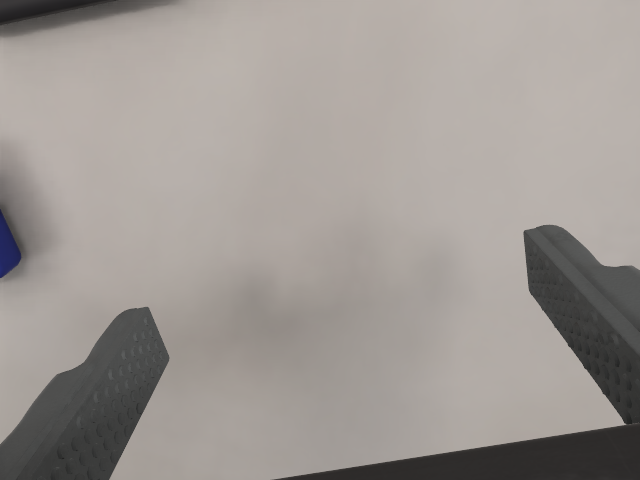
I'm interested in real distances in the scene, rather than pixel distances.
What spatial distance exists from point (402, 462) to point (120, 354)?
9.5cm

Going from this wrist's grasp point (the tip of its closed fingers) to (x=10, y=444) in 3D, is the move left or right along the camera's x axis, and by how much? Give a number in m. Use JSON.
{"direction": "left", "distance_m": 0.068}

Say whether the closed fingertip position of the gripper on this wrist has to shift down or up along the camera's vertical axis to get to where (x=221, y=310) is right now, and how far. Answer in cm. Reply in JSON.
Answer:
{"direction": "down", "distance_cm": 3.6}

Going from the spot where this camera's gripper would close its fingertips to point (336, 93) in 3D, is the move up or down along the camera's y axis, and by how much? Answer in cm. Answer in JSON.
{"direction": "up", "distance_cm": 11.0}

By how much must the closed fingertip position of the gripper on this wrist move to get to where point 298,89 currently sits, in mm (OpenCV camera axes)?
(-18, -112, 168)

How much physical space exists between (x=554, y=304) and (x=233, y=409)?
1.142 ft

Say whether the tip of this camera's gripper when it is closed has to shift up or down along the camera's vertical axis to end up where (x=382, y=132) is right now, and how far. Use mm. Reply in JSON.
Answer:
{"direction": "up", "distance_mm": 87}

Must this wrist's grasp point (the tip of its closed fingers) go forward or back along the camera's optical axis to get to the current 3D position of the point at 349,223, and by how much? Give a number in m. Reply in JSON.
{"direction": "forward", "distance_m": 0.205}

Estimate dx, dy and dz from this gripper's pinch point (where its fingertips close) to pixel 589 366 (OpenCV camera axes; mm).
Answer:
(54, 10, -41)

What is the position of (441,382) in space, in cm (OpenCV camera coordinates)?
(9.8, 11.5, 41.2)

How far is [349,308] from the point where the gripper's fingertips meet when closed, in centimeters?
23.6

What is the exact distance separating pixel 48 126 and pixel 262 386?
0.247 m

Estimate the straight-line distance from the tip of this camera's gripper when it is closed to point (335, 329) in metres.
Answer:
0.246

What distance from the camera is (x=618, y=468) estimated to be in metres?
0.054

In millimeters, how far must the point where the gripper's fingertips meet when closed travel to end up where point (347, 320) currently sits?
241

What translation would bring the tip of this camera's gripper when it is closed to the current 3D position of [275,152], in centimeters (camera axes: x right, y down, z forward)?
(-3.4, -7.5, 18.5)

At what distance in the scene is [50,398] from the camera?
11.7cm

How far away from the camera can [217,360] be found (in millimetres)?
404

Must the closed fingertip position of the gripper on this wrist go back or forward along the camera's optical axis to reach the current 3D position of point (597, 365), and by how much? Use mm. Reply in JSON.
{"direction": "back", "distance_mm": 45}

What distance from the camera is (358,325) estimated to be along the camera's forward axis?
39.0cm
